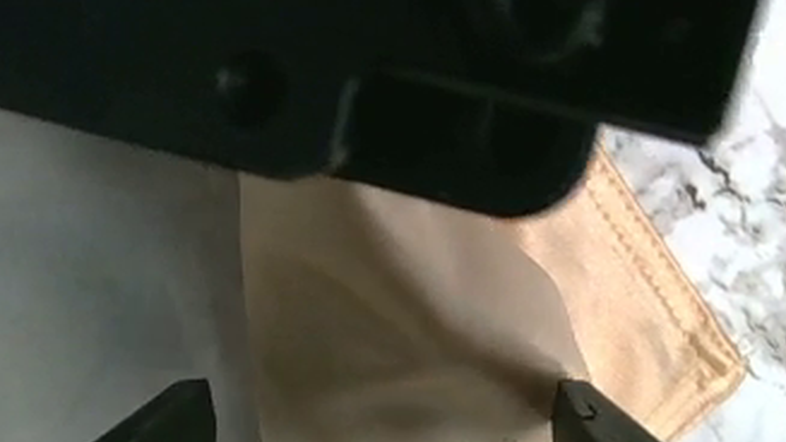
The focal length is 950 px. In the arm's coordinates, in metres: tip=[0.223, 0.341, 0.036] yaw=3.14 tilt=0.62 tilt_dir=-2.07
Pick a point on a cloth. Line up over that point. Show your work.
Cloth: pixel (417, 342)
Going straight down, the gripper lands at: (377, 399)
Error right in the image ≈ 0.006 m
Error up in the image ≈ 0.009 m
Image right, in the arm's axes = (cos(yaw), sin(yaw)) = (cos(3.14), sin(3.14)) = (-1.000, 0.002)
Image up, in the arm's axes = (-sin(yaw), cos(yaw)) = (-0.002, -1.000)
Move = error right × image right + error up × image up = 0.006 × (-1.000, 0.002) + 0.009 × (-0.002, -1.000) = (-0.006, -0.009) m
Goal = tip + move = (0.223, 0.341) + (-0.006, -0.009) = (0.217, 0.332) m
Distance to move = √((-0.006)² + (-0.009)²) = 0.011 m
Lined up before moving (within 0.02 m)? 0.011 < 0.02, so yes
